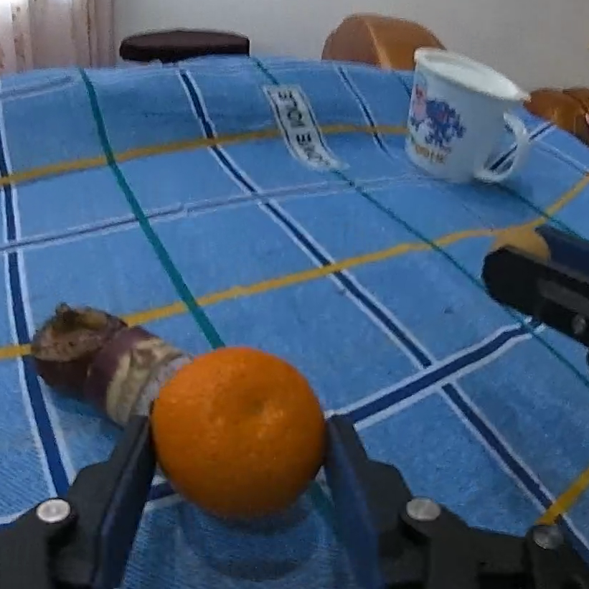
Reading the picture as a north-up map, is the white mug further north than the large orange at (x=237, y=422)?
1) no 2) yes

2) yes

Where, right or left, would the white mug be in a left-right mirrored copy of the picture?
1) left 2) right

1) left

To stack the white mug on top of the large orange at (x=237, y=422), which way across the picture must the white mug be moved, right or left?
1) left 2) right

1) left

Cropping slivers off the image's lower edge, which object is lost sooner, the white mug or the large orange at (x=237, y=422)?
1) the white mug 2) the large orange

2) the large orange

